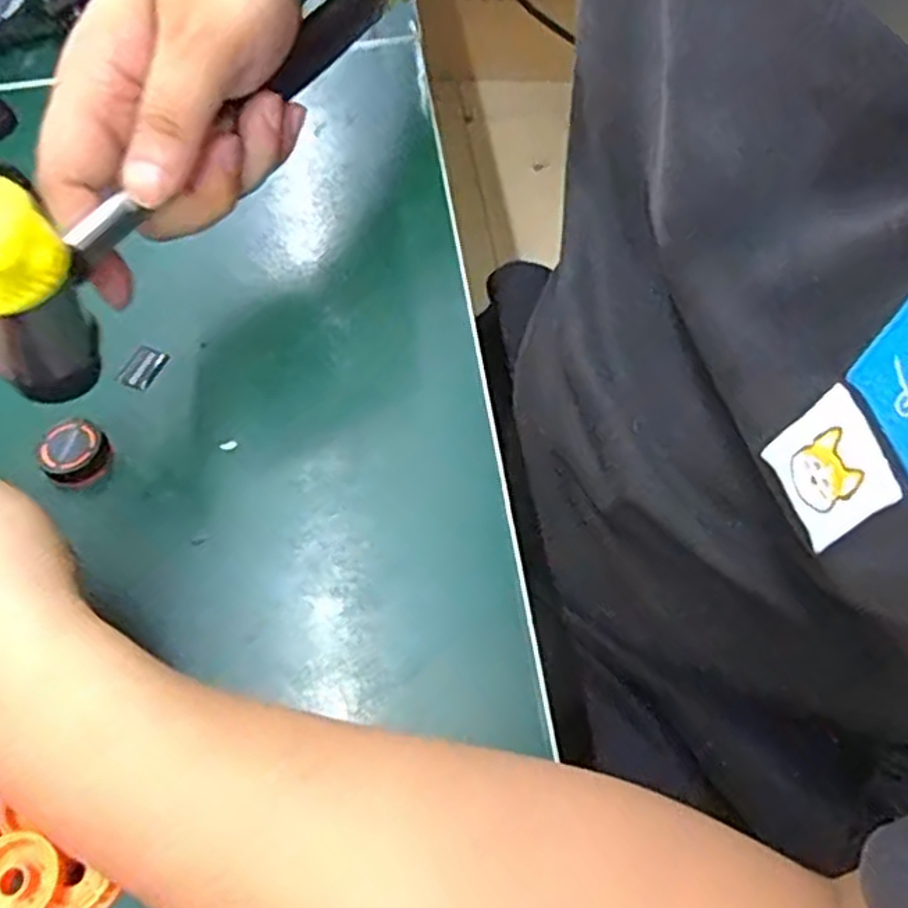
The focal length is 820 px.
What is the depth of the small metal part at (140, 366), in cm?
34.5
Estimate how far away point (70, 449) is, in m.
0.31
